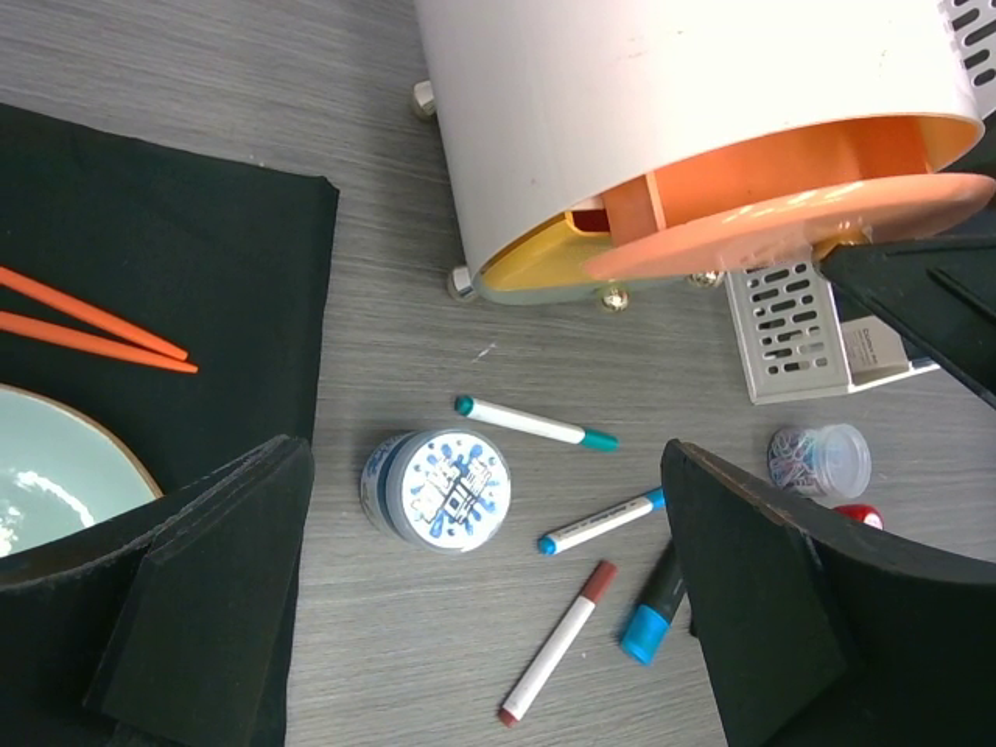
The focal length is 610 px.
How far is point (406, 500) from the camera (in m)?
0.297
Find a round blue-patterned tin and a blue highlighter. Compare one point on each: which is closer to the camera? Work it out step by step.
Round blue-patterned tin: at (433, 486), depth ≈ 30.5 cm
Blue highlighter: at (662, 595), depth ≈ 42.8 cm
Depths: 30.5 < 42.8
Closer to the camera: round blue-patterned tin
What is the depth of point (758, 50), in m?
0.201
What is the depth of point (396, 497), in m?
0.299
